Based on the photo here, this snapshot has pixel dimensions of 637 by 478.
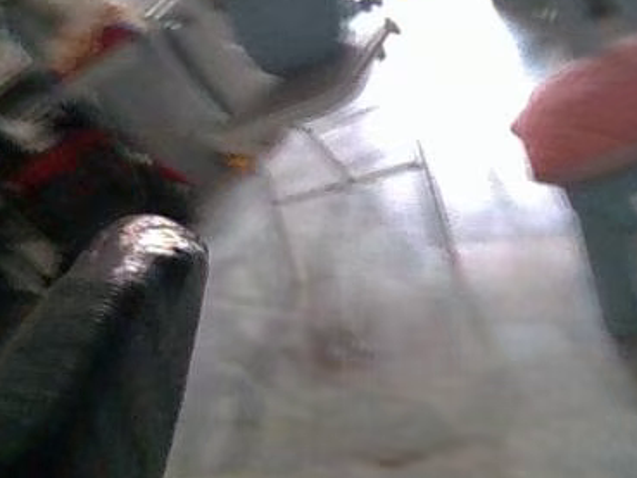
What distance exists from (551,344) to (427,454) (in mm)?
258

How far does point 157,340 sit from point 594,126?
86.2 cm

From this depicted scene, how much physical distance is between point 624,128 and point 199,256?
0.838 meters

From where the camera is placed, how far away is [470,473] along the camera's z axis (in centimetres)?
98.6

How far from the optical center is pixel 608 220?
3.029 feet

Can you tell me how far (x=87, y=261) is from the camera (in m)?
0.089

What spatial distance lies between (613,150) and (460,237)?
59.9cm

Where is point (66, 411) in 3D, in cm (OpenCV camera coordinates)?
(-2.2, 1.5, 6.5)

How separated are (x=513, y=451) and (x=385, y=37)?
830mm

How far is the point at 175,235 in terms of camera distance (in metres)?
0.102

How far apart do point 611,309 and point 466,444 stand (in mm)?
290

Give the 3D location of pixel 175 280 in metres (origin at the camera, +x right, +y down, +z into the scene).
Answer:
(-0.018, 0.005, 0.090)

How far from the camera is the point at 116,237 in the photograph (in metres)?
0.096

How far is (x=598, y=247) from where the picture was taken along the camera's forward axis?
3.093 ft

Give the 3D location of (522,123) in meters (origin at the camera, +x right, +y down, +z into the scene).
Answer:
(0.277, -0.158, 0.934)

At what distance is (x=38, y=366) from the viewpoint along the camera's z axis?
0.066 m

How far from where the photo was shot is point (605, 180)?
86.2 centimetres

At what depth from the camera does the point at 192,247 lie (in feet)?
0.331
